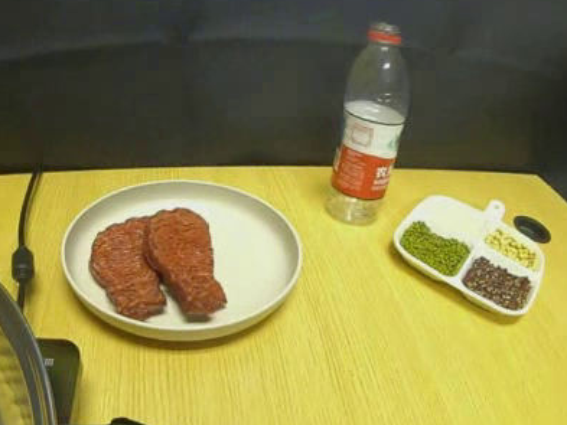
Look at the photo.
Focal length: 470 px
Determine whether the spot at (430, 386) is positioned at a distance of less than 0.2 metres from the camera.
No.
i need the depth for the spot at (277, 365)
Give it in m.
About 0.326 metres from the camera.
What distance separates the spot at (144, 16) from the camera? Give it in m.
I'd say 0.450 metres.
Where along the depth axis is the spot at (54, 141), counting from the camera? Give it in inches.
That's 19.6 inches.
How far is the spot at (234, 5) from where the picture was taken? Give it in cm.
Somewhere near 47.1 centimetres.
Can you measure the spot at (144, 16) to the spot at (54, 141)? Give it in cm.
Roughly 20.4 centimetres in a straight line.
